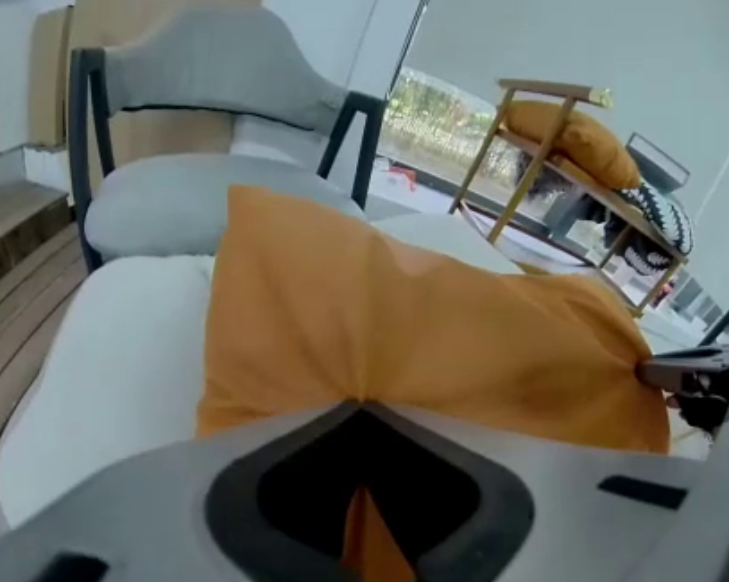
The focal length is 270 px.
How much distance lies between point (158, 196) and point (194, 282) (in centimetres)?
16.4

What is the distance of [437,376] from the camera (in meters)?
0.11

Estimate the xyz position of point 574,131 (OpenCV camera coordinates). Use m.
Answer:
(0.340, -0.251, 0.332)

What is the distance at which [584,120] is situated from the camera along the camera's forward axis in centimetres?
33.3

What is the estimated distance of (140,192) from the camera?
30.1 centimetres

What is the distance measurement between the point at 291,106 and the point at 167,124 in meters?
0.35

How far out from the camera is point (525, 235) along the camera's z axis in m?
0.79

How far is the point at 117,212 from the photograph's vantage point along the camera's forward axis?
25.7 cm

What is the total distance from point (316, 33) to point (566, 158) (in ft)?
2.00

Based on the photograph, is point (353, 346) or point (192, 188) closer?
point (353, 346)

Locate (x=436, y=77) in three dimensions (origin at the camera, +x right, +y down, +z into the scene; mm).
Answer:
(229, -664, 692)

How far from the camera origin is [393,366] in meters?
0.12

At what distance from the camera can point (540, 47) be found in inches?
23.19

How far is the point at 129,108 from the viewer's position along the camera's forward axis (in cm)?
34.1

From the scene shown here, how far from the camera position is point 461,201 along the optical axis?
69.1cm

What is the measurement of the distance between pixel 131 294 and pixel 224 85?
20.86 inches

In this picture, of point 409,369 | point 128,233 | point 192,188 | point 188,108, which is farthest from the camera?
point 188,108

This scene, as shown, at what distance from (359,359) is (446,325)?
1.63 inches

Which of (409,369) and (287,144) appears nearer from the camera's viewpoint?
(409,369)

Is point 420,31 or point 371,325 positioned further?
point 420,31

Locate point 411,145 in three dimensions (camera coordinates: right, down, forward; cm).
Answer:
(17.5, -53.7, 91.7)

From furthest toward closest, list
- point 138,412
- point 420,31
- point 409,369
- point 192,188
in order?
1. point 420,31
2. point 192,188
3. point 138,412
4. point 409,369

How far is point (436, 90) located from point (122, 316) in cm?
99.7
